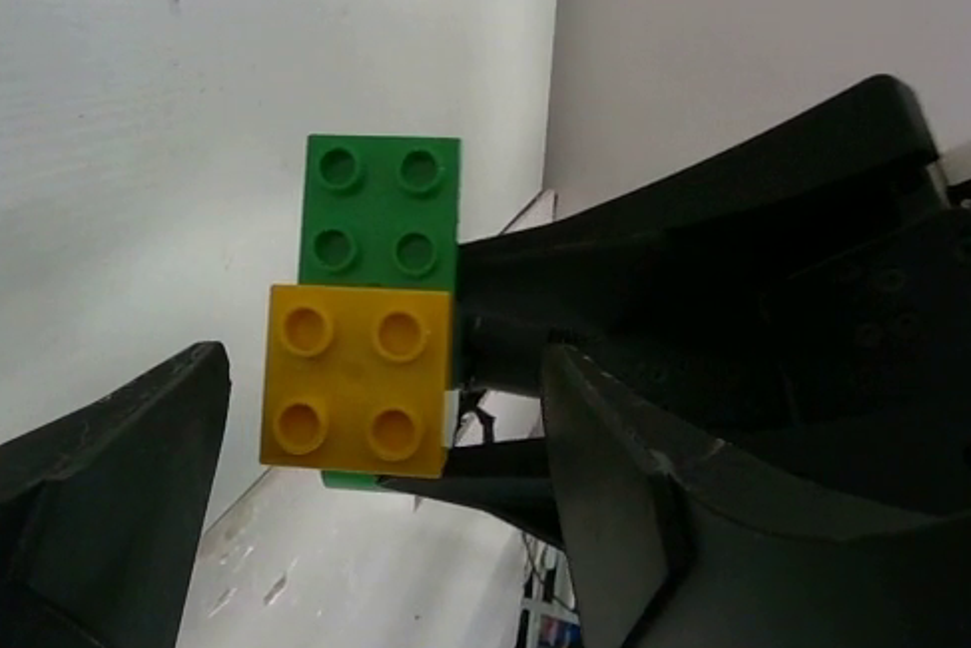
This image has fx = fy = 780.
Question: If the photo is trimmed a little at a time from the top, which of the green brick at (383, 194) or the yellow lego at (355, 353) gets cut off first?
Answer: The green brick.

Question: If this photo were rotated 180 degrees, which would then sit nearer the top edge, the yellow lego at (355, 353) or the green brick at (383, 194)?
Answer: The yellow lego.

